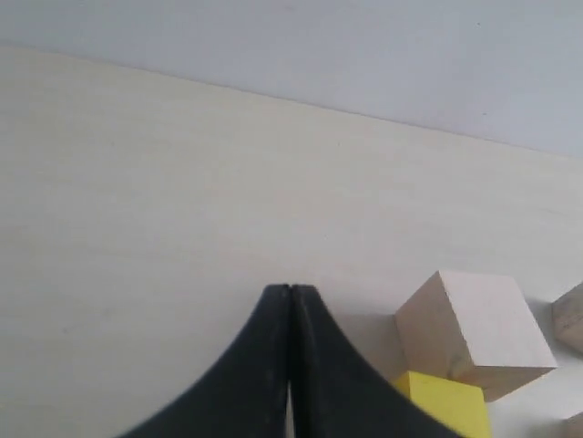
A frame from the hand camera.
Operator: Panning which way, left or right, would bring the large cube at pixel 468,328 through the centre of the view before it exits?
Robot: right
Operator: Suppose a fan blew on the yellow cube at pixel 456,403 from the side that faces away from the centre of the picture. Which way would it get pushed, left or right?
Robot: left
Operator: Suppose the picture is rotated 270 degrees counterclockwise. Is the yellow cube at pixel 456,403 then in the top or bottom half?
Robot: bottom
